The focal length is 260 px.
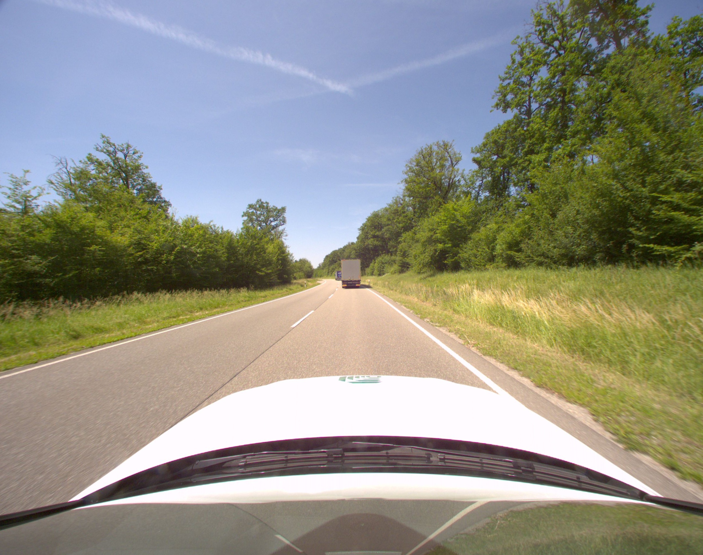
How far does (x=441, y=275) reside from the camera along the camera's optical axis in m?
25.0

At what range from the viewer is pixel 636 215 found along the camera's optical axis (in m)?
8.33

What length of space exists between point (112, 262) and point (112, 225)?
2.90 metres

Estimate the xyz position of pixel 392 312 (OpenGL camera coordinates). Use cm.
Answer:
(151, -152, -1096)

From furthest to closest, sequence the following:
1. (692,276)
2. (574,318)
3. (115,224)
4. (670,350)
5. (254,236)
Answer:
(254,236), (115,224), (692,276), (574,318), (670,350)

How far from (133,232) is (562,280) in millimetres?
22823

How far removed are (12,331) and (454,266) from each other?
27193 millimetres

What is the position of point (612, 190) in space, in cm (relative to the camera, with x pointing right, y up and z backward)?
(834, 275, -857)

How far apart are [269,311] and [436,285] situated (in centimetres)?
1322

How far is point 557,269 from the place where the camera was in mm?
11241

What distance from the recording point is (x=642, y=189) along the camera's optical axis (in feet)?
26.0

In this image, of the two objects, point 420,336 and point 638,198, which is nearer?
point 420,336

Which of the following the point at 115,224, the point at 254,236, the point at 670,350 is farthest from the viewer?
the point at 254,236

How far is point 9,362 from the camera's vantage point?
528cm

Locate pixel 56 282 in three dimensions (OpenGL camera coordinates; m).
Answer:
(-14.72, -0.32, -12.91)

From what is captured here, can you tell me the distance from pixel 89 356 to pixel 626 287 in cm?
1292

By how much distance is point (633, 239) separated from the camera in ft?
29.4

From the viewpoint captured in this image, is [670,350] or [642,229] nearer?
[670,350]

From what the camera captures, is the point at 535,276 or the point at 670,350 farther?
the point at 535,276

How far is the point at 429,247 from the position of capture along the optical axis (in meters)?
26.7

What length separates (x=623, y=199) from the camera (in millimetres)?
8786

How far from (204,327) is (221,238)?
79.6 ft

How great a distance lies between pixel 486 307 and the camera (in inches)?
342
